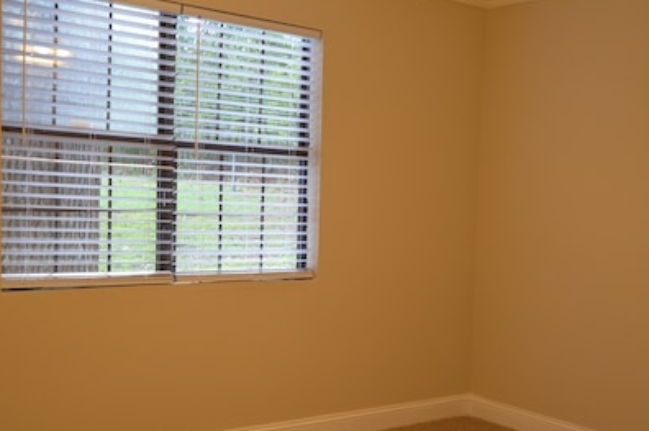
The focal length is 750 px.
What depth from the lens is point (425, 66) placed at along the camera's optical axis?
412 cm

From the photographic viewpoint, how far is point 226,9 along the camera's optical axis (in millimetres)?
3377

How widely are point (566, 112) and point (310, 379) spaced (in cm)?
191

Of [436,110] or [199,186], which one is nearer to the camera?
[199,186]

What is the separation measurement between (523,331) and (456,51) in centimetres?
160

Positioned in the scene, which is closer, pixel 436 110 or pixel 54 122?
pixel 54 122

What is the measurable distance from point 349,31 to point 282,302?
4.58 feet

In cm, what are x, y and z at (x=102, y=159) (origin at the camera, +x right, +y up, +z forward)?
(-92, 23, 307)

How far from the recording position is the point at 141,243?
319 cm

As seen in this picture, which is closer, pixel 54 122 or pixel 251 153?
pixel 54 122

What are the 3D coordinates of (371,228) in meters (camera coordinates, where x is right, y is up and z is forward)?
(0.24, -0.07, 3.93)

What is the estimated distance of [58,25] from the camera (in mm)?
2934

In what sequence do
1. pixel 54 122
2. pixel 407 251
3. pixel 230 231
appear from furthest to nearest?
pixel 407 251
pixel 230 231
pixel 54 122

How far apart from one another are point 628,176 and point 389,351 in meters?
1.49

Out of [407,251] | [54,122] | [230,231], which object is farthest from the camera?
[407,251]

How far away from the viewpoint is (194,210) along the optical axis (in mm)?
3346

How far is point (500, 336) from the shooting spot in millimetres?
4281

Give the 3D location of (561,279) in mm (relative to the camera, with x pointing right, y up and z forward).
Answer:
(1231, -334, 3977)

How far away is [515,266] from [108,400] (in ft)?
7.56

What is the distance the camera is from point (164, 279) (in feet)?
10.6

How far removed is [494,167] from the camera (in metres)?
4.32

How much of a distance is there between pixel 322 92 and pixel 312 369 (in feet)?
4.52

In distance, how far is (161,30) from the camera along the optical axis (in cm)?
321
